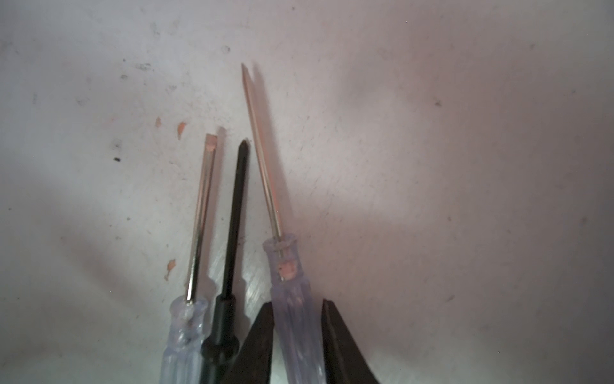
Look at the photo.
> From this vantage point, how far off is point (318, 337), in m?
0.092 m
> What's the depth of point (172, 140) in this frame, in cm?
10.5 cm
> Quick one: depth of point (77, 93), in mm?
111 mm
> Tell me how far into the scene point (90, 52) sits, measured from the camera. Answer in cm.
10.9 cm
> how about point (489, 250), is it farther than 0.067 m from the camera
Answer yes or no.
Yes
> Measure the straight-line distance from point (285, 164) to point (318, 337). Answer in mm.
72 mm
